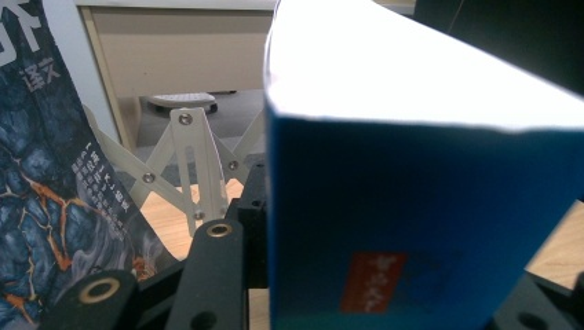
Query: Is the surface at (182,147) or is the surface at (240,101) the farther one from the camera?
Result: surface at (240,101)
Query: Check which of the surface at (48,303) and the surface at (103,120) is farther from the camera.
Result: surface at (103,120)
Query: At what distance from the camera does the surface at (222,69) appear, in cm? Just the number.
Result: 136
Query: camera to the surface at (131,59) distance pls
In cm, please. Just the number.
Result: 122
